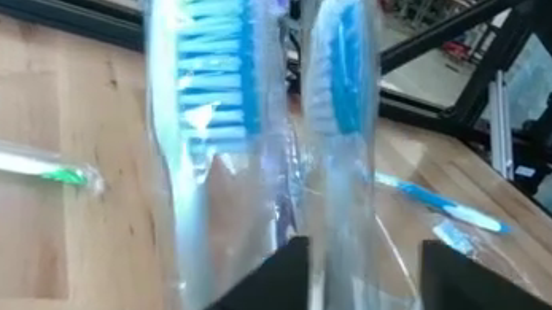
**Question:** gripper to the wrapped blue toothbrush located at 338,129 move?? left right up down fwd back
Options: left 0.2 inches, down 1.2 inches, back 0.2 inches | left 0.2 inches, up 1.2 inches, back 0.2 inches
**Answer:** left 0.2 inches, up 1.2 inches, back 0.2 inches

